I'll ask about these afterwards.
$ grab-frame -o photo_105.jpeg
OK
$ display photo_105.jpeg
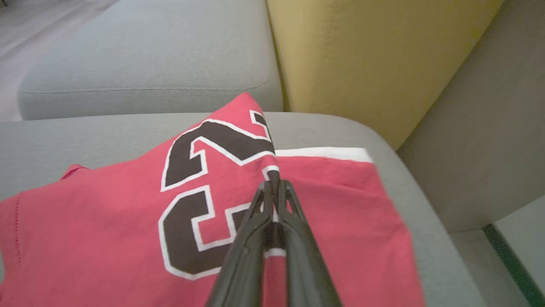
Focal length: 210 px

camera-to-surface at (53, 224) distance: 16.3 cm
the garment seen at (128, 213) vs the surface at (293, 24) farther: The surface at (293, 24)
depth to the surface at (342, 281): 14.4 cm
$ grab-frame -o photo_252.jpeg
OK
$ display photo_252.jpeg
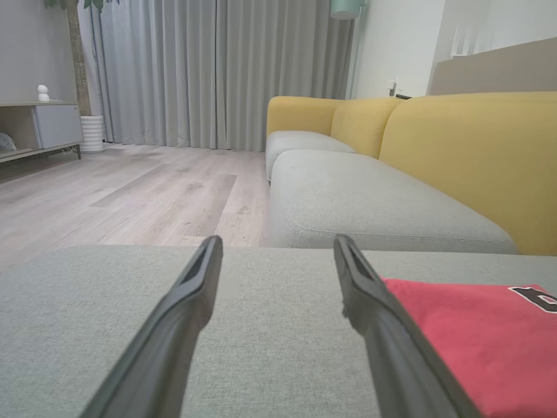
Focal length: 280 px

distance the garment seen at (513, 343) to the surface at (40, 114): 276.5 cm
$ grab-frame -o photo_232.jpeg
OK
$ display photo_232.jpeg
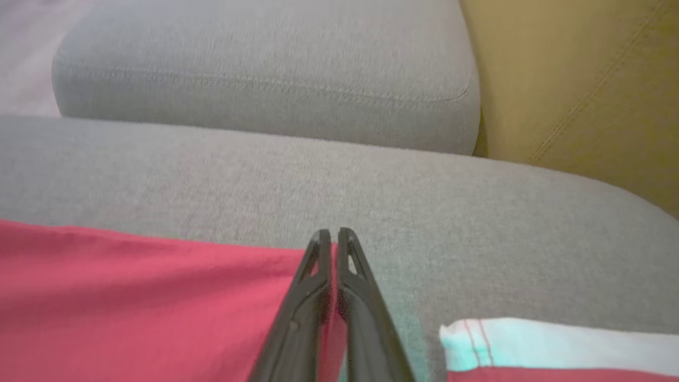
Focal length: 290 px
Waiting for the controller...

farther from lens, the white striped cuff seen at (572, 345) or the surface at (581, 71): The surface at (581, 71)
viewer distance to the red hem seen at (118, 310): 12.0 cm
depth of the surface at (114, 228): 15.0 cm
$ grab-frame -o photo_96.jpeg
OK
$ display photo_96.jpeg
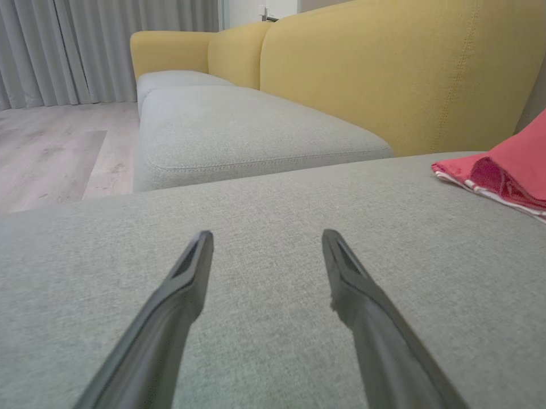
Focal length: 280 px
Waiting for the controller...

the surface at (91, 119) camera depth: 221.9 cm
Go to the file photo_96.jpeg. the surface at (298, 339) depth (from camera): 12.5 cm
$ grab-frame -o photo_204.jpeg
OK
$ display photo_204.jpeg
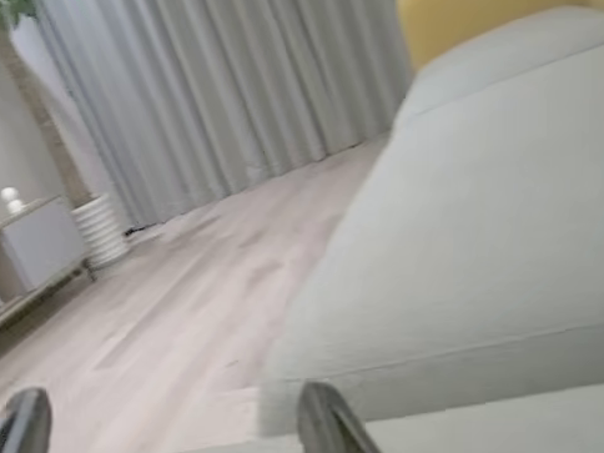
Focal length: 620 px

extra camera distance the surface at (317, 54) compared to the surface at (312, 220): 113.9 cm
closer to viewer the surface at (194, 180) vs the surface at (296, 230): The surface at (296, 230)
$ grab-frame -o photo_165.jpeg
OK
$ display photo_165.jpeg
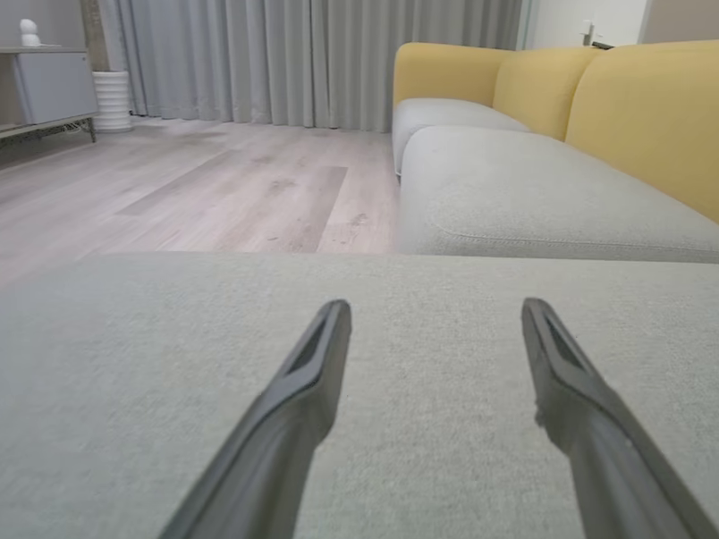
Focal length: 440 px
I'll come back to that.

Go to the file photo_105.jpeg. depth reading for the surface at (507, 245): 56.1 cm
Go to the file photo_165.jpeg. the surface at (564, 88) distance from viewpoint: 153.6 cm
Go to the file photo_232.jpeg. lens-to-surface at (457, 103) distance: 32.8 cm
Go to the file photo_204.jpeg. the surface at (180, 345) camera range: 171.8 cm
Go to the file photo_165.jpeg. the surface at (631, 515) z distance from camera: 5.2 cm
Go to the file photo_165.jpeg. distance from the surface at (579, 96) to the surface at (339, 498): 162.4 cm
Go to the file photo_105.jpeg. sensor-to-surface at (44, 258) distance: 14.8 cm
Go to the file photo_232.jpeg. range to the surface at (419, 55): 33.8 cm
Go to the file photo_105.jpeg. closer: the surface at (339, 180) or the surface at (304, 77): The surface at (339, 180)
